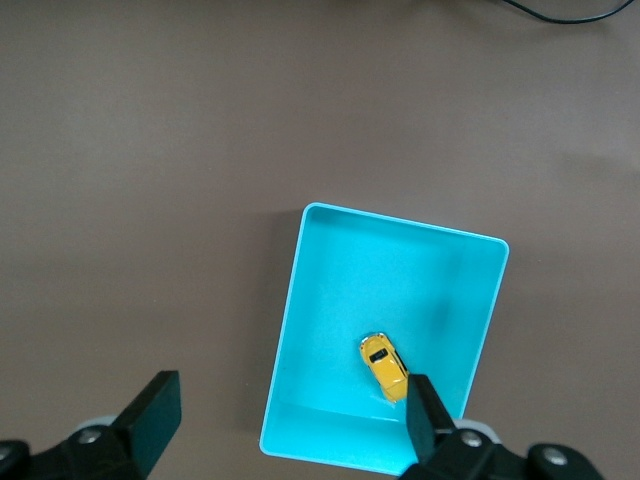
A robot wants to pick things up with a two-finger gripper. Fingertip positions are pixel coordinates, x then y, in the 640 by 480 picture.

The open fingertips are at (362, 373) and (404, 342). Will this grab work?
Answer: Yes

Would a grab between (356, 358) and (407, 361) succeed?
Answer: Yes

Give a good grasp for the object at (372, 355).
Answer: [[367, 374], [406, 351]]

